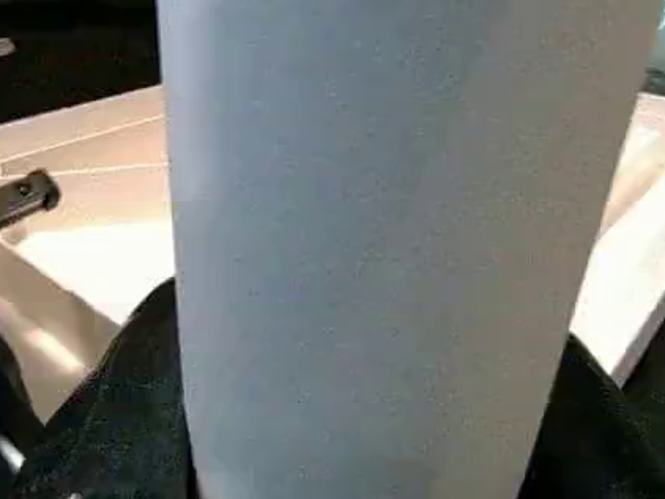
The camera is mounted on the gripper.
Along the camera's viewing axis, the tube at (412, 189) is five centimetres out.
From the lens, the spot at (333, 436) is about six centimetres away.
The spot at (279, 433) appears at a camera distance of six centimetres.
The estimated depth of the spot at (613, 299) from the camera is twenty-six centimetres.
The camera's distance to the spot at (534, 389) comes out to six centimetres.
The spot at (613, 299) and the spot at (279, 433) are twenty-four centimetres apart.
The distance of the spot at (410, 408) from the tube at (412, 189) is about two centimetres.
